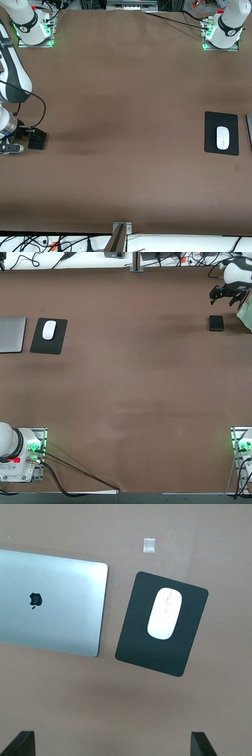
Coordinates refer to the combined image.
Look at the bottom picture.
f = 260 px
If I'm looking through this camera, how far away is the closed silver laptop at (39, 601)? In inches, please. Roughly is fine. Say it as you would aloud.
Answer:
Twenty-three inches
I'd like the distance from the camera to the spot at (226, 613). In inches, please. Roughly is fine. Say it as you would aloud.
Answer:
Twenty-three inches
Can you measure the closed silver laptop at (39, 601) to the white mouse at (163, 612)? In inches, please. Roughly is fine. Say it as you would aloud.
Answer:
Eleven inches
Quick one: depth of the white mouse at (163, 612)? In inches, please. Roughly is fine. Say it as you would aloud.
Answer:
Twenty-three inches
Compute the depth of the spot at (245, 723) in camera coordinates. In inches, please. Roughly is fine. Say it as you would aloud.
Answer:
Twenty-four inches
